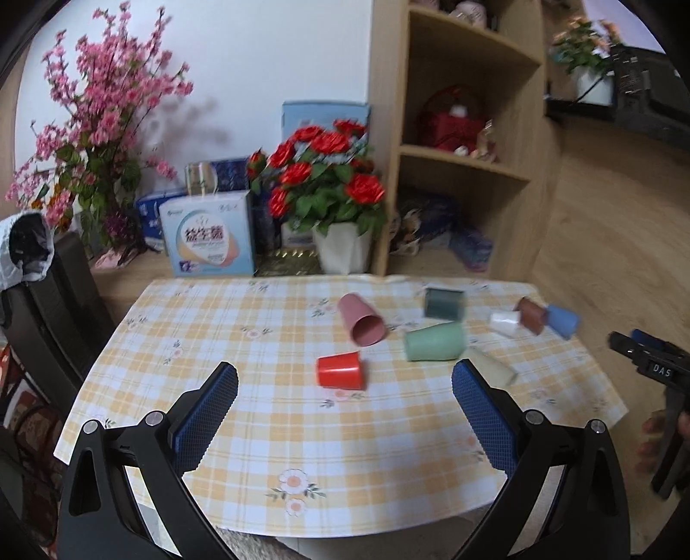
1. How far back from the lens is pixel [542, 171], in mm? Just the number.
559
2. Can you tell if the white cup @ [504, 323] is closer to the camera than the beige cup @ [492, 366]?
no
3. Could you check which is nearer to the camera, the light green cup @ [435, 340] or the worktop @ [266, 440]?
worktop
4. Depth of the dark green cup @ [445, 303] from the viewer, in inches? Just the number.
22.1
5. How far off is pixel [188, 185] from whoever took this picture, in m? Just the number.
0.694
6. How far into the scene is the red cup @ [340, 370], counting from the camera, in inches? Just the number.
15.3
